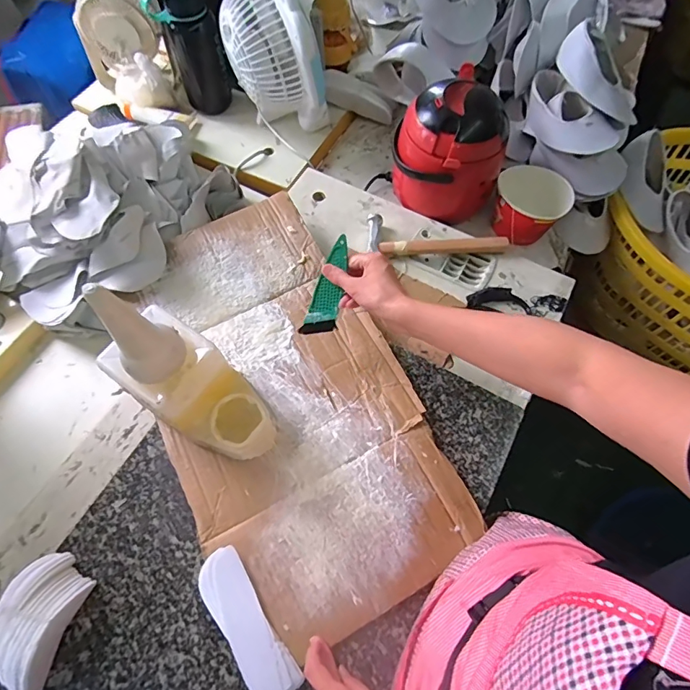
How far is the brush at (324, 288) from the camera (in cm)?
59.3
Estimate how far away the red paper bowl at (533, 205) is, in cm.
79.8
